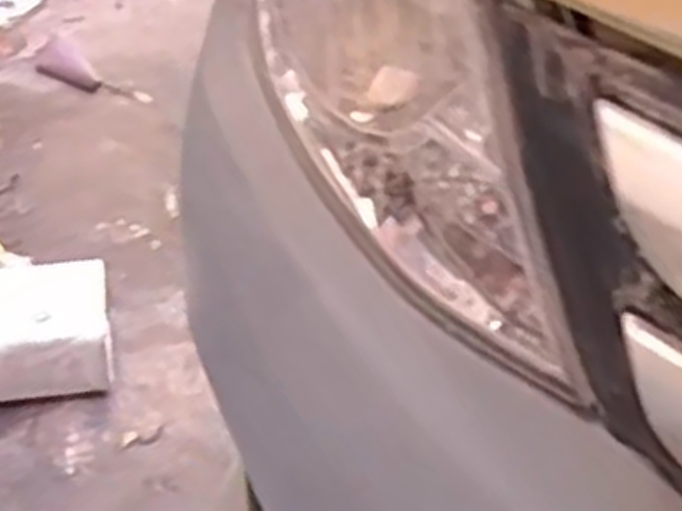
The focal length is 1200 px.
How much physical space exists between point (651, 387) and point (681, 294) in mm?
37

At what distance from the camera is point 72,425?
1.531m

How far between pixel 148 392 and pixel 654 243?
1.272 m

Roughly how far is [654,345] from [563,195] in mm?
56

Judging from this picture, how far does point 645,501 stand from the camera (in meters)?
0.415

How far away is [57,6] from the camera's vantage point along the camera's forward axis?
105.47 inches

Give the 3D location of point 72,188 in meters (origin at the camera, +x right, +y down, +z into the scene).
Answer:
(-0.444, -0.110, 1.960)

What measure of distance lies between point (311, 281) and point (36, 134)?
1743 mm

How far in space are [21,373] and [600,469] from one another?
1193mm

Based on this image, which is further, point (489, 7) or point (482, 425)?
point (482, 425)

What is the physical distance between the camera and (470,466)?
1.573ft

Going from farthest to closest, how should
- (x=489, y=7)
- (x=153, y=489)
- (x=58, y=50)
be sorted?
(x=58, y=50) > (x=153, y=489) > (x=489, y=7)

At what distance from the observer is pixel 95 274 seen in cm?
159.7

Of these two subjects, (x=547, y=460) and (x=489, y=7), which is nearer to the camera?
(x=489, y=7)

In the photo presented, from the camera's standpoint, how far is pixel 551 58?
37.0 cm

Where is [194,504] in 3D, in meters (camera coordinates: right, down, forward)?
(-0.173, 0.293, 1.410)

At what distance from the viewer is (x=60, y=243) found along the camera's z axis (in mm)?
1891

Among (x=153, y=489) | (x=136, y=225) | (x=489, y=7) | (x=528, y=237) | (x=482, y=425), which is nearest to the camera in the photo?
(x=489, y=7)

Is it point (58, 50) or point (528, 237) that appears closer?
point (528, 237)

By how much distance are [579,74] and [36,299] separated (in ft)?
4.268

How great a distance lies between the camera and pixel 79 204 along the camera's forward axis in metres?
1.938

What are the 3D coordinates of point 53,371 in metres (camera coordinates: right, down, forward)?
(-0.365, 0.147, 1.508)

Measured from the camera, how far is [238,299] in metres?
0.624
